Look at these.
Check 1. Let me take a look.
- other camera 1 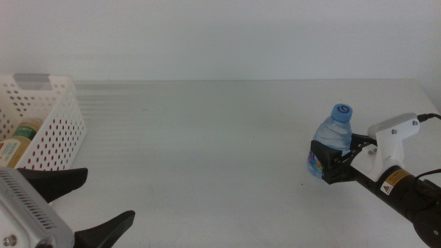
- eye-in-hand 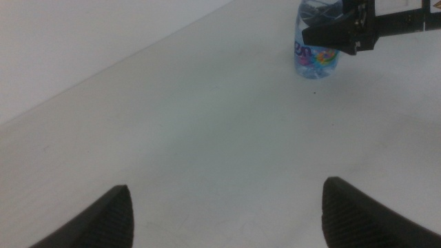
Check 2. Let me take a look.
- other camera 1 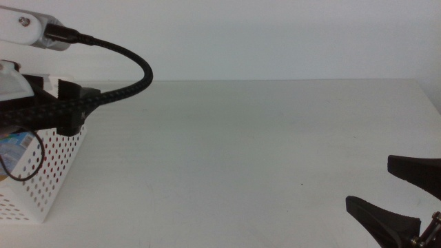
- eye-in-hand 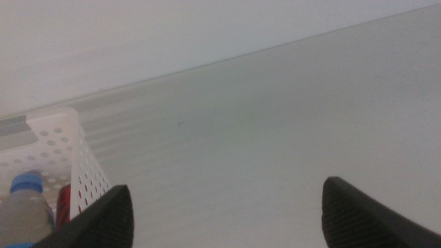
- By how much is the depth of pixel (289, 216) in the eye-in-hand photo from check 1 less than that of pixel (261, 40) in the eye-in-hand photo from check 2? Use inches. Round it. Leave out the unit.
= 9
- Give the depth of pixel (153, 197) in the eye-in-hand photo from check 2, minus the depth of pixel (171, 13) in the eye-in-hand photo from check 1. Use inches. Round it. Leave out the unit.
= -9
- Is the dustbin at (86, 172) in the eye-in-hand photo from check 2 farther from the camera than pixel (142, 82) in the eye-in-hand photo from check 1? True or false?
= false
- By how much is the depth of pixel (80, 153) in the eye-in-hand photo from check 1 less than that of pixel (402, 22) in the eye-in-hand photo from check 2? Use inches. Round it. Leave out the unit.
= 6
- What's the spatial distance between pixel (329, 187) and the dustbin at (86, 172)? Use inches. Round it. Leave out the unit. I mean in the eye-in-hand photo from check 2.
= 11
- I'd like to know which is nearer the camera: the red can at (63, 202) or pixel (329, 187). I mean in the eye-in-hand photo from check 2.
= pixel (329, 187)
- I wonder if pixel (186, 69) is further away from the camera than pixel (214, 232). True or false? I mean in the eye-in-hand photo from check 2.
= true
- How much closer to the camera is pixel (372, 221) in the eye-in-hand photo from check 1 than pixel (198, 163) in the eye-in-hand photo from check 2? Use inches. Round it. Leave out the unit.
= 14
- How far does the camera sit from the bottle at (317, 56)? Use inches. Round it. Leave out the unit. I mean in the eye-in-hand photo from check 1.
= 17
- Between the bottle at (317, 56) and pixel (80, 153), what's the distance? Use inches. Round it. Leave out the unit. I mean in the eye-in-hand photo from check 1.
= 15
